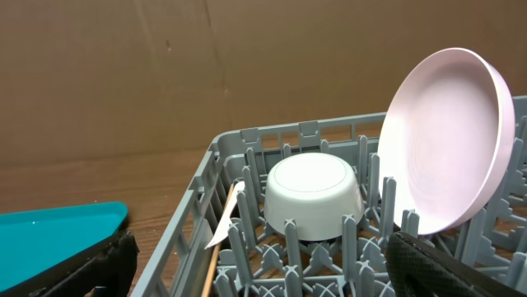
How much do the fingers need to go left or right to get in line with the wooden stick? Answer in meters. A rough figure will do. Left 0.05 metres
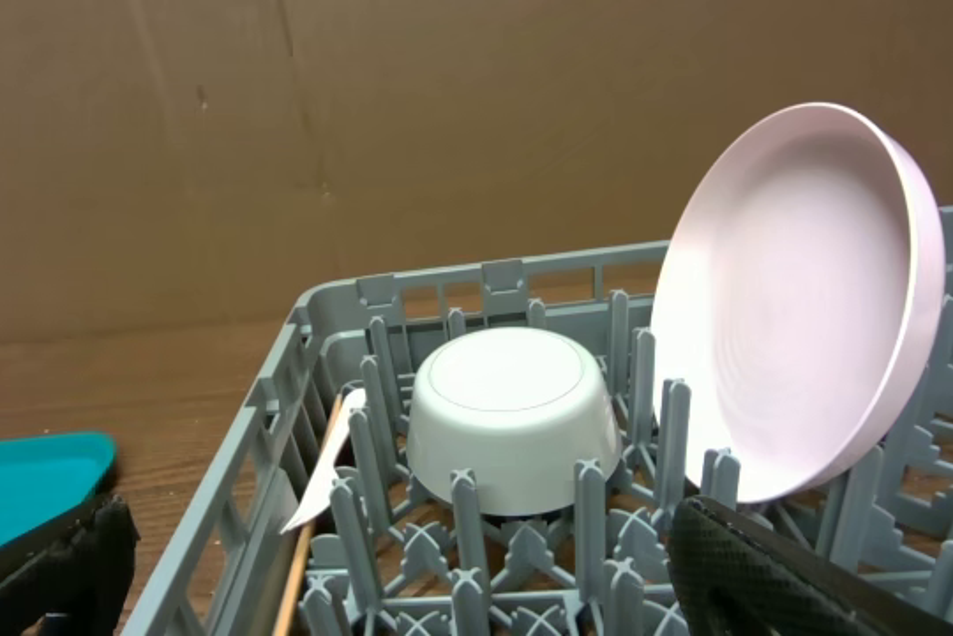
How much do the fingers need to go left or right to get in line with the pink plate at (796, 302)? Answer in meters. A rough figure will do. Right 0.18 metres
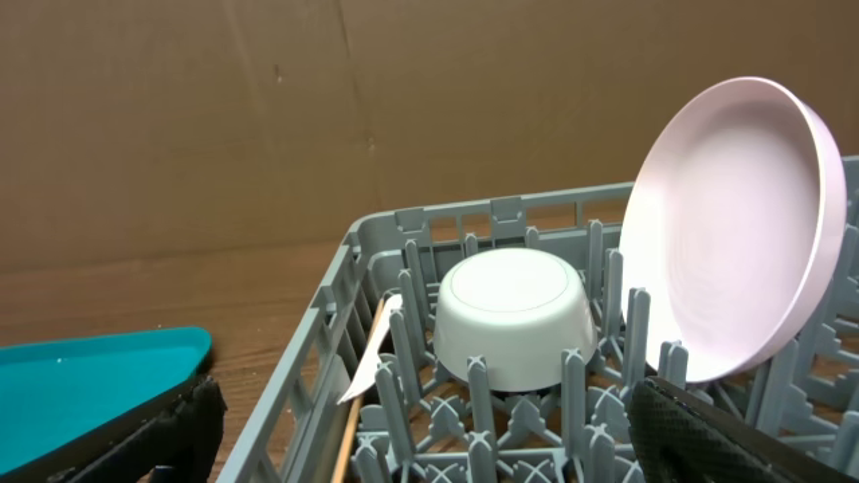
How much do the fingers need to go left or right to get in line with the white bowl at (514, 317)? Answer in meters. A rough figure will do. Right 0.05 metres
